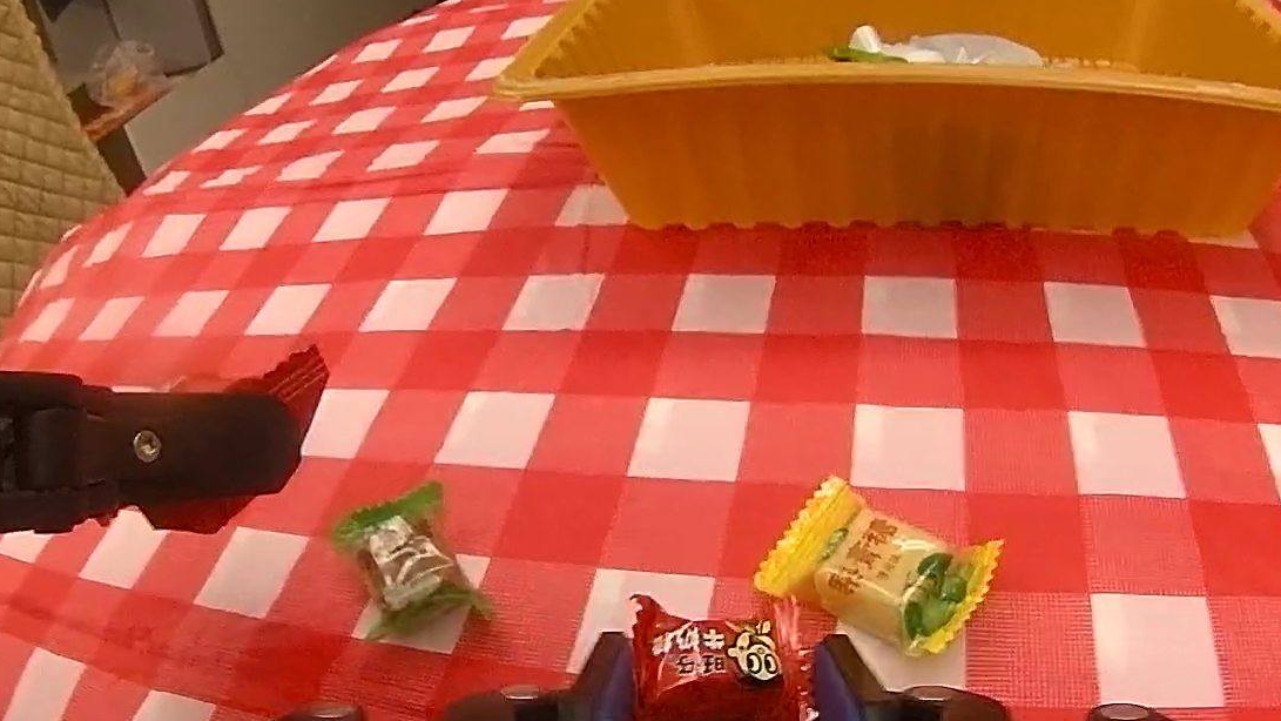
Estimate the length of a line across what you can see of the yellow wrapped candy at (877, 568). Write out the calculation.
Physical size ≈ 4.4 cm
Edges: (785, 532), (977, 608)
Size in the image = √((977 − 785)² + (608 − 532)²) = 206 px
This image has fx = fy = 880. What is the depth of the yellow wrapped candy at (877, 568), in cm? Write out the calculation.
Depth = focal length × physical size / size in the image = 880 × 4.4 / 206 = 18.8 cm
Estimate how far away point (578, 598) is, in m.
0.194
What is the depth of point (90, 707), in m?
0.180
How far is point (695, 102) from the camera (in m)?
0.238
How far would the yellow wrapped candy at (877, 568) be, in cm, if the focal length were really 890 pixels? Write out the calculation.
Depth = focal length × physical size / size in the image = 890 × 4.4 / 206 = 19.0 cm
